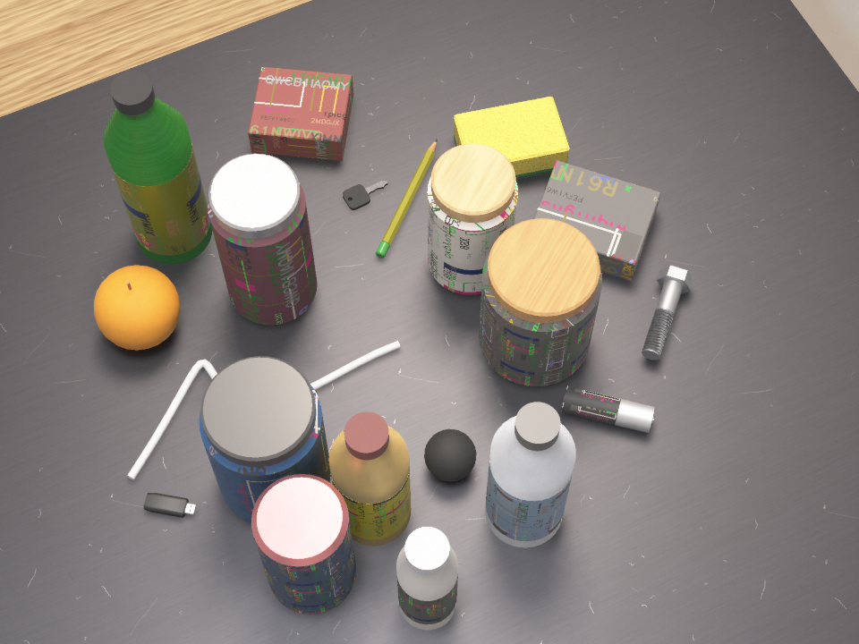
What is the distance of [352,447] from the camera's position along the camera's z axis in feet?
3.30

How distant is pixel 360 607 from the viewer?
1.11 m

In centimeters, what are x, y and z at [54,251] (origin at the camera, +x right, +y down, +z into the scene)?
(-31.2, -5.8, 125.1)

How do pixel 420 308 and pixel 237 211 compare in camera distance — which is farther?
pixel 420 308

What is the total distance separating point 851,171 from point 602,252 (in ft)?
0.80

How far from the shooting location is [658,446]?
1.17 m

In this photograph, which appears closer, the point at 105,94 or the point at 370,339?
the point at 370,339

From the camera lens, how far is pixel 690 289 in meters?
1.22

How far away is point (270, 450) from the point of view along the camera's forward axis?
102.5cm

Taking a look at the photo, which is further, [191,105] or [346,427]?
[191,105]

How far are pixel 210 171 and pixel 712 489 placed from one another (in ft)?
1.63

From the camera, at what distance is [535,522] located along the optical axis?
1085 millimetres

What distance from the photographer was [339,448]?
1.04 metres

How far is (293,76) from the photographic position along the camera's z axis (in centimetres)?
129.5

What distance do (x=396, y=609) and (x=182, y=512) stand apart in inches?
7.01

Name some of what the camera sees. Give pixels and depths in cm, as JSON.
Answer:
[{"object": "bottle", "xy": [372, 478], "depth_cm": 103.0}, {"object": "pencil", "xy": [406, 201], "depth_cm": 126.3}]

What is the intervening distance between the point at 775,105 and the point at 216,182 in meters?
0.52

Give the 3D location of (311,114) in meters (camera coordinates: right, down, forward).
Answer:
(-0.100, -0.177, 1.277)
